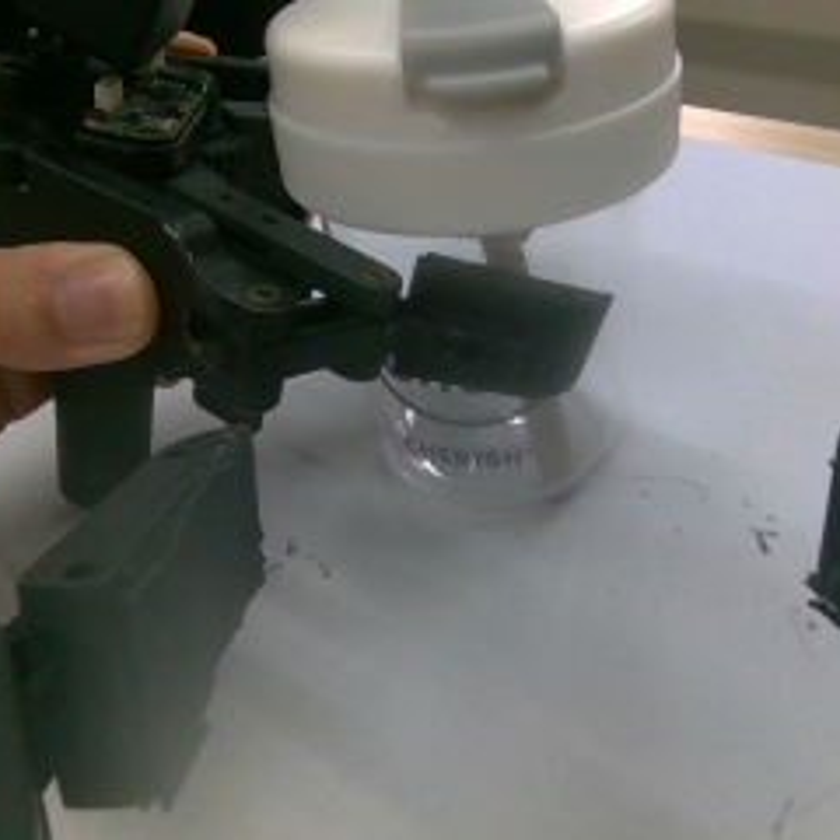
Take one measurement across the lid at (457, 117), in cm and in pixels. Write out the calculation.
Actual span: about 7.3 cm
Edges: (274, 117), (677, 117)
Span in pixels = 677 - 274 = 403 px
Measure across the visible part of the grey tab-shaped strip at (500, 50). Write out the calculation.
Actual span: about 2.4 cm
Edges: (404, 50), (561, 50)
Span in pixels = 561 - 404 = 157 px
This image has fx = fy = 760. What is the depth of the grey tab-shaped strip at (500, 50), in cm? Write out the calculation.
Depth = focal length * actual span / span in pixels = 760 * 2.4 / 157 = 11.6 cm
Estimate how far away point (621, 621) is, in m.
0.171
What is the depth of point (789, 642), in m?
0.163
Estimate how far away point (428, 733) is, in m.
0.154
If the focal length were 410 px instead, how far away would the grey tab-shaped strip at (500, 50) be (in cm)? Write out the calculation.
Depth = focal length * actual span / span in pixels = 410 * 2.4 / 157 = 6.3 cm
